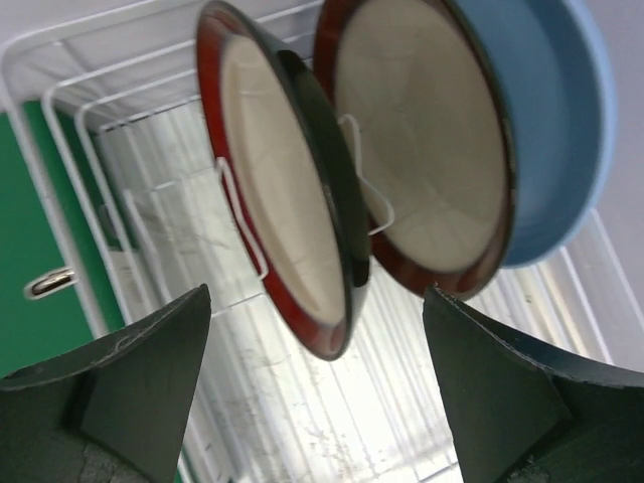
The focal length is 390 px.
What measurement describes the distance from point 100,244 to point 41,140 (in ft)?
0.253

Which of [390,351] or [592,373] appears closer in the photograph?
[592,373]

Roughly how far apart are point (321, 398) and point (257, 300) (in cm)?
10.0

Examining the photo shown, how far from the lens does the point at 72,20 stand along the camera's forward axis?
218 mm

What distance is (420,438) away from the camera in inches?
13.44

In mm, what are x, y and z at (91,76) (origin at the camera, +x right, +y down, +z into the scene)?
(-153, -110, 259)

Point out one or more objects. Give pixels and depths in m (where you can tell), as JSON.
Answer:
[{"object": "white coated-wire dish rack", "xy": [151, 202]}, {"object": "satin light blue plate", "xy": [564, 111], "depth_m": 0.185}]

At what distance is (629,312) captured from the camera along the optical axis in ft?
1.110

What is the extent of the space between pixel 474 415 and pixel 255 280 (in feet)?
0.836

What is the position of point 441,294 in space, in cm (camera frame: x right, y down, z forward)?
(4.1, 1.7, 13.2)

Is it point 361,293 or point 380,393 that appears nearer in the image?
point 361,293

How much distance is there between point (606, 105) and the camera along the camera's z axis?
16.4 cm

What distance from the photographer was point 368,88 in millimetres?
260

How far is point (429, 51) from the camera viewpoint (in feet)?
0.628

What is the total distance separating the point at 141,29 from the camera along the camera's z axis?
243 millimetres

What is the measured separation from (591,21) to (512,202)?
0.261ft

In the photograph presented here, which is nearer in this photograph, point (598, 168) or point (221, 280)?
point (598, 168)

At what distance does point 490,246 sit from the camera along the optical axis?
194 millimetres
